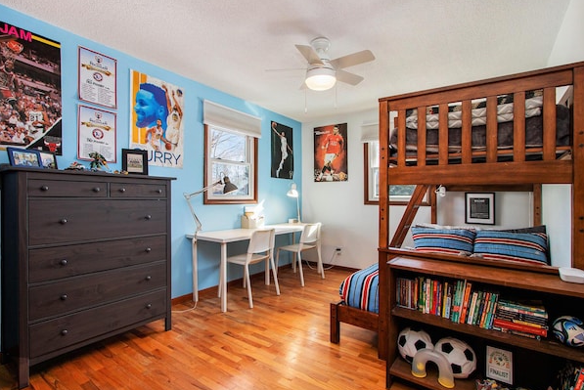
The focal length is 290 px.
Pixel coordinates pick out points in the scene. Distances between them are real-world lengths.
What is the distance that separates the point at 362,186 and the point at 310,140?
1229 mm

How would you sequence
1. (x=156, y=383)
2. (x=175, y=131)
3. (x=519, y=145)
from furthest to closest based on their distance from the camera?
1. (x=175, y=131)
2. (x=156, y=383)
3. (x=519, y=145)

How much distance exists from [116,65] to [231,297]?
2602 millimetres

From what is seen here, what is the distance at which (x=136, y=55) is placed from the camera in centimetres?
274

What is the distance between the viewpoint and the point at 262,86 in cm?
342

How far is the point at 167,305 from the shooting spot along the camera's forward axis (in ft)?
8.29

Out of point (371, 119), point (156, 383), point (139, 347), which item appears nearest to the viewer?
point (156, 383)

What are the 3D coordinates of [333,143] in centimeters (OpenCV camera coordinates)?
(68, -86, 484)

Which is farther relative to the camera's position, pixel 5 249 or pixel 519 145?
pixel 5 249

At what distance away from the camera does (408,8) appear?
2011 mm

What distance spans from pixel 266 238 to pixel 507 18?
109 inches

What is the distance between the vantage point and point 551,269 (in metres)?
1.52

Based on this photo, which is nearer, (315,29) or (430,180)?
(430,180)

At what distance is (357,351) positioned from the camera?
2197 mm

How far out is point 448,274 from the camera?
156 cm

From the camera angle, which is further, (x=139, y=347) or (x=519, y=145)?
(x=139, y=347)

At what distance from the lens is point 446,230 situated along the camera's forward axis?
9.32 ft

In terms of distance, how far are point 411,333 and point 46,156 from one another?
2.80 meters

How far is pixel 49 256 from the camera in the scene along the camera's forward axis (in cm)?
187

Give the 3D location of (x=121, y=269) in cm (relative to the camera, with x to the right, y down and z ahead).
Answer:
(-129, 56, 223)

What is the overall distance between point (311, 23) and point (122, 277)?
237 cm

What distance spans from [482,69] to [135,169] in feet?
11.7

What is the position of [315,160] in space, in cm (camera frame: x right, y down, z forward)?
(40, -59, 502)
